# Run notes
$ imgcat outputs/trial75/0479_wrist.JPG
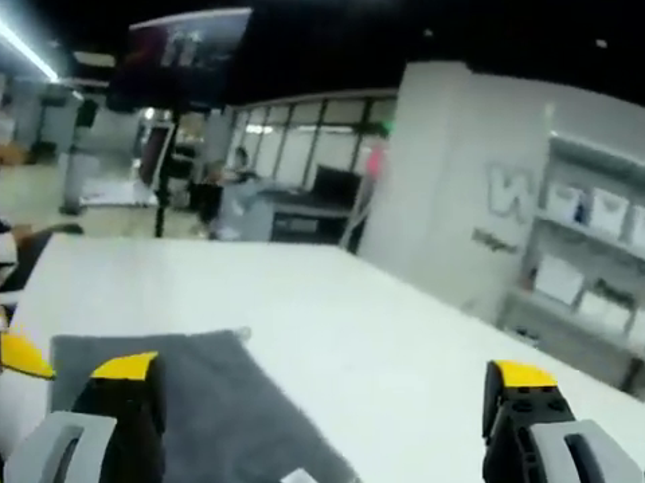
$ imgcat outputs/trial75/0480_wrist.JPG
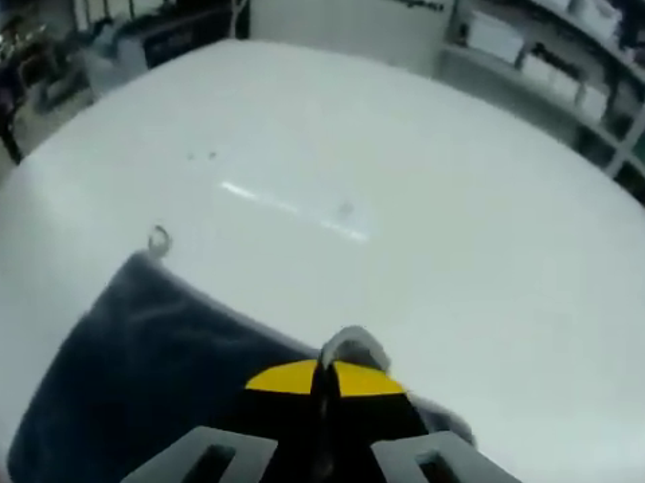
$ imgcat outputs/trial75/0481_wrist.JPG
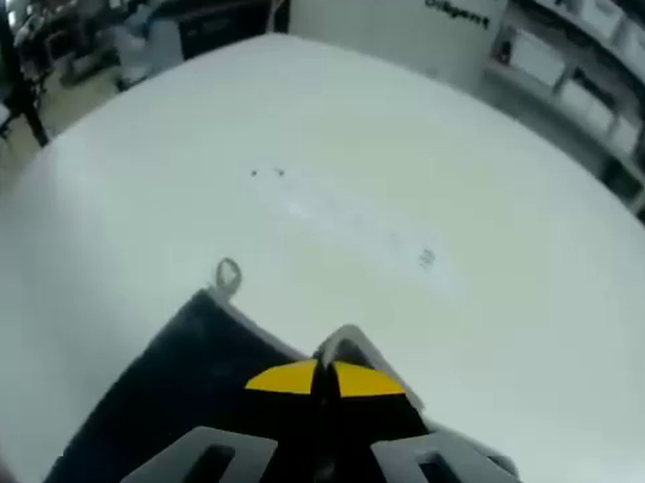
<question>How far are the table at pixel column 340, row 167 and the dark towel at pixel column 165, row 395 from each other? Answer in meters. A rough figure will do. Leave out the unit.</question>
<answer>0.3</answer>
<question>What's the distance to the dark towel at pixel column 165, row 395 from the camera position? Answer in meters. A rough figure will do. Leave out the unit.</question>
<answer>0.2</answer>
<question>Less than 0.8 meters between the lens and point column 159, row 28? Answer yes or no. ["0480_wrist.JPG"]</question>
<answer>no</answer>
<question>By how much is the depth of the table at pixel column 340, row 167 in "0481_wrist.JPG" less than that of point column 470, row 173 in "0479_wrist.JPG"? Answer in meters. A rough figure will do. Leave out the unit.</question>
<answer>2.0</answer>
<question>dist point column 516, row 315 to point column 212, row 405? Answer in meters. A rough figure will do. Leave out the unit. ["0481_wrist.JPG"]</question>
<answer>0.3</answer>
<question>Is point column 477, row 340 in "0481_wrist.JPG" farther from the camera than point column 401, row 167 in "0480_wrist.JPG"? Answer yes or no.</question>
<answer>no</answer>
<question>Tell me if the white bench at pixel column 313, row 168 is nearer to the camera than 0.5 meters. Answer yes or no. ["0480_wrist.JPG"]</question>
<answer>yes</answer>
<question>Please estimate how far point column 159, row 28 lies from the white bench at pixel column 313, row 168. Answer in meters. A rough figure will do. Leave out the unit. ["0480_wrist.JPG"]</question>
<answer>2.1</answer>
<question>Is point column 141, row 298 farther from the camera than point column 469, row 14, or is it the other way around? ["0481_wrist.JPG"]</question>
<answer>point column 469, row 14</answer>
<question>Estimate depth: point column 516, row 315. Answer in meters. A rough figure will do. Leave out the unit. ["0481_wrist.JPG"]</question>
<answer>0.3</answer>
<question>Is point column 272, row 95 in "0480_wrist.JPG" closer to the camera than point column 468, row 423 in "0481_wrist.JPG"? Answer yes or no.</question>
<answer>no</answer>
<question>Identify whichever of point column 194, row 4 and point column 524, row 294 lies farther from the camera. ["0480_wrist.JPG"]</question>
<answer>point column 194, row 4</answer>
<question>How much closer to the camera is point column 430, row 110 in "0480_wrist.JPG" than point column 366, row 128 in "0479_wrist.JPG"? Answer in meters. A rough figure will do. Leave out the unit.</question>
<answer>3.5</answer>
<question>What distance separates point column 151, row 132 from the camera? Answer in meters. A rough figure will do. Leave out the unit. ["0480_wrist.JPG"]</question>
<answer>0.4</answer>
